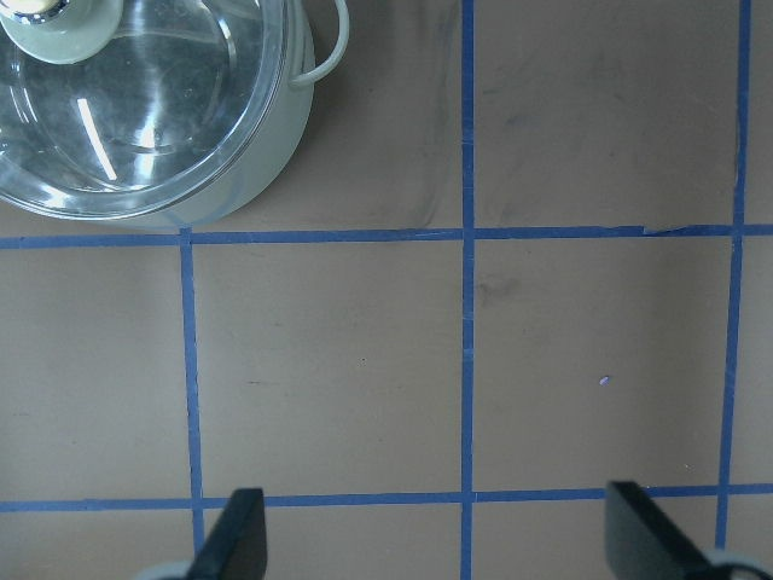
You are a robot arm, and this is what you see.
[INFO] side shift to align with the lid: 20.7 centimetres to the left
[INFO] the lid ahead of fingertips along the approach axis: 25.1 centimetres
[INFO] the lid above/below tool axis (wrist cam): 14.7 centimetres up
